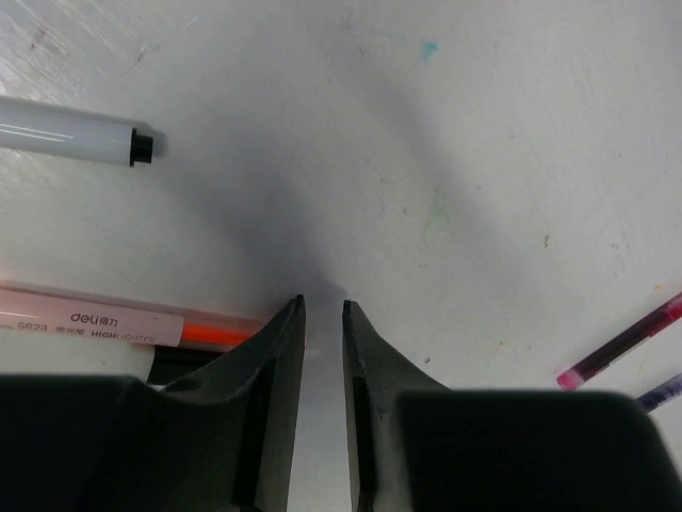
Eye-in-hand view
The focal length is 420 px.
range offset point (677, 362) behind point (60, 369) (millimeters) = 164
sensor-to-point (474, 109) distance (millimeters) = 141
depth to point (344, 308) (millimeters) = 139
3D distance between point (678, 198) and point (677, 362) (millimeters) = 153
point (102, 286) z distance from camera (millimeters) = 123
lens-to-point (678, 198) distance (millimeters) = 206
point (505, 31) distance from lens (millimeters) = 132
